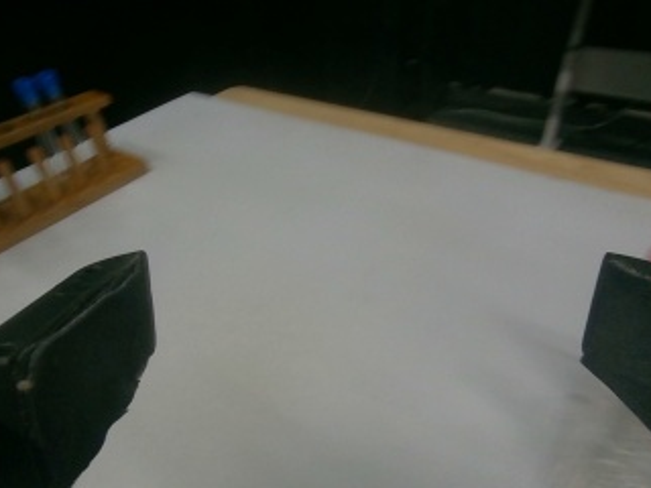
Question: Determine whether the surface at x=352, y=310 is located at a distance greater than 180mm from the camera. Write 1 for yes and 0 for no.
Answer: 1

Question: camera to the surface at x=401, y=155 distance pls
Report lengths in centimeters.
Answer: About 50.4cm.

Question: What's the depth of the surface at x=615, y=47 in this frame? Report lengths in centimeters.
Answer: 147.7cm.

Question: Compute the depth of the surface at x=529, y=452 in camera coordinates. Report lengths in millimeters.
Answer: Roughly 238mm.

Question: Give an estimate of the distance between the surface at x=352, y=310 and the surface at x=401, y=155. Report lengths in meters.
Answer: About 0.241m apart.

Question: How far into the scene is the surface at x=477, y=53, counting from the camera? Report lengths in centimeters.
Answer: Looks like 208.0cm.

